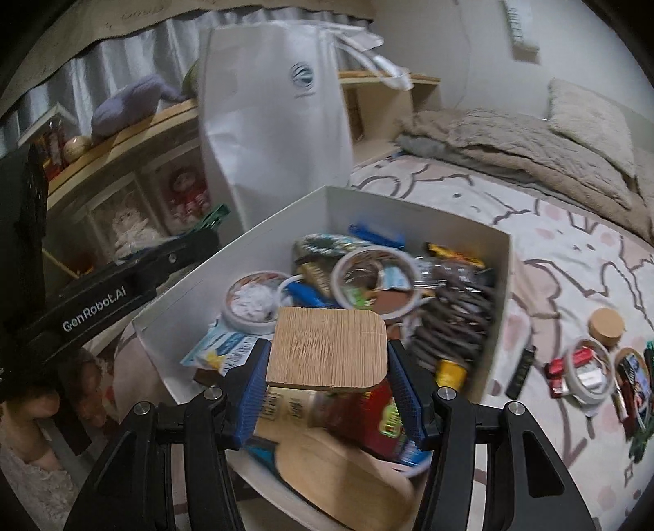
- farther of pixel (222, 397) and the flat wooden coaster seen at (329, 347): The flat wooden coaster seen at (329, 347)
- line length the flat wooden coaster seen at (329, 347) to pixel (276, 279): 19.2 cm
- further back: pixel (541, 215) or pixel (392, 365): Pixel (541, 215)
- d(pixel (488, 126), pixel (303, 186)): 65.9 cm
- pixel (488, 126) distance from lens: 55.3 cm
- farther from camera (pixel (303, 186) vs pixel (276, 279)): Pixel (303, 186)
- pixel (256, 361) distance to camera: 9.8 cm
